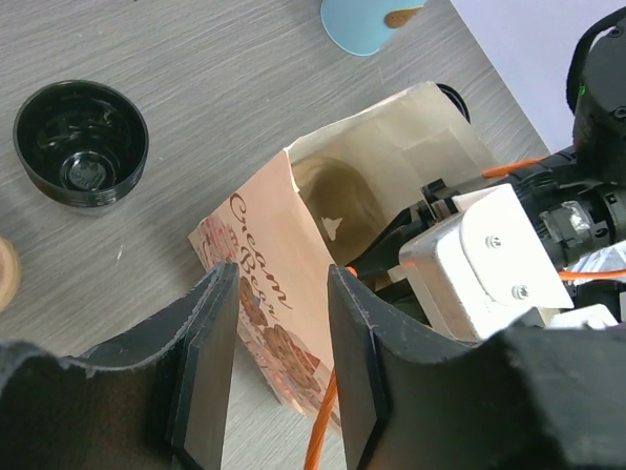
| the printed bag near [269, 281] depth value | 10.4in |
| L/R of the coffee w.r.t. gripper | left |
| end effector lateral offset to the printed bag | 0.4in left |
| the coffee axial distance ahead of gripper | 8.2in |
